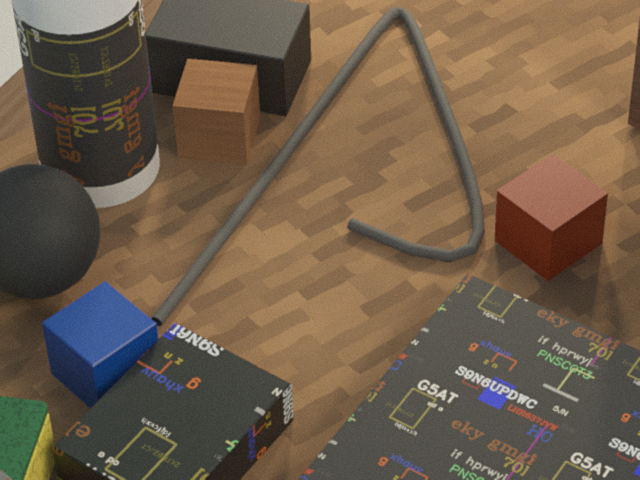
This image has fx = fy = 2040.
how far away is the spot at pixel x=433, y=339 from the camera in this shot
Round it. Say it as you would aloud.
ninety-seven centimetres
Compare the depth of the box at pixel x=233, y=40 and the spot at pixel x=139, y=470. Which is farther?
the box at pixel x=233, y=40
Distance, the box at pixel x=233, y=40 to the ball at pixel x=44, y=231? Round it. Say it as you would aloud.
eighteen centimetres
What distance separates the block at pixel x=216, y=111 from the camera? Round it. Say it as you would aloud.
one hundred six centimetres
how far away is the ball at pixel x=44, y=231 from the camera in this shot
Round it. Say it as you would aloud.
ninety-seven centimetres
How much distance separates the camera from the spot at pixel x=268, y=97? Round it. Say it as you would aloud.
one hundred ten centimetres
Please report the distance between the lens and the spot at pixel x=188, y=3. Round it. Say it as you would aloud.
one hundred eleven centimetres
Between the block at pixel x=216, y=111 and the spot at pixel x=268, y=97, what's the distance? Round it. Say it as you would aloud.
five centimetres
